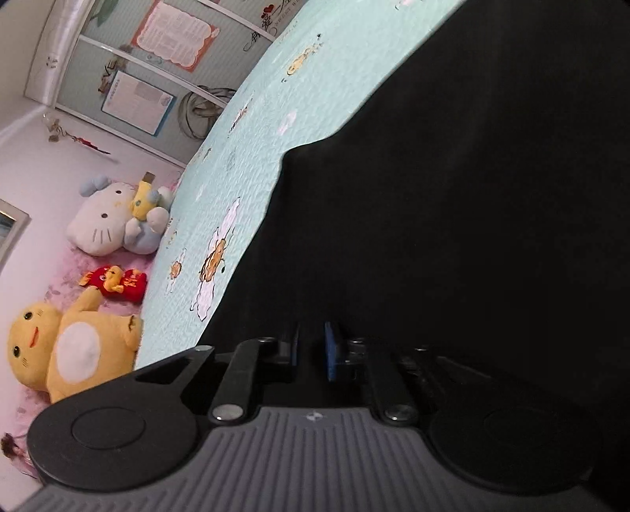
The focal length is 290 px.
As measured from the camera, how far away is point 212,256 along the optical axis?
1.541ft

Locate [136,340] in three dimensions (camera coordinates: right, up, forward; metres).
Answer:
(-0.698, -0.318, 0.944)

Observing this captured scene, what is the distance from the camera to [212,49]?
178.7 cm

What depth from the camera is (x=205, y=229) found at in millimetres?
592

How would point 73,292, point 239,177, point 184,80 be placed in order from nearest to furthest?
1. point 239,177
2. point 73,292
3. point 184,80

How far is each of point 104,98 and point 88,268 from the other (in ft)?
5.625

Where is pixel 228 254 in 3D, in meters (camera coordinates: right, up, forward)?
(-0.126, 0.006, 0.404)

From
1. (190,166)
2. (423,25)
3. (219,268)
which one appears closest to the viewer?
(423,25)

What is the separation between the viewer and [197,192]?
888mm

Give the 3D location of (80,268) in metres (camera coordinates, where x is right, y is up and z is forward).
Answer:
(-1.307, -0.056, 1.219)

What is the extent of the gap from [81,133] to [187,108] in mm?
1055

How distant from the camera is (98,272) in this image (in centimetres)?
120.0

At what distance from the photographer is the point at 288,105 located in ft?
1.500

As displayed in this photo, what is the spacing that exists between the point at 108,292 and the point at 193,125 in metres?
1.734

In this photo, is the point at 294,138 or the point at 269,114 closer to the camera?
the point at 294,138

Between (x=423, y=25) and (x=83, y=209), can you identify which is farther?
(x=83, y=209)

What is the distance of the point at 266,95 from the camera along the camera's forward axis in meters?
0.647

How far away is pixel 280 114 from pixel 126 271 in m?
1.292

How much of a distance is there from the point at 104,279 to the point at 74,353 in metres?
0.507

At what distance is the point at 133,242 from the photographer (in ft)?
4.464

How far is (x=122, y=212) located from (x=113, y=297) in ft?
1.487

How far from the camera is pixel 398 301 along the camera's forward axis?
5.54 inches

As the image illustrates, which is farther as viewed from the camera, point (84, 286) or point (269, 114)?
point (84, 286)
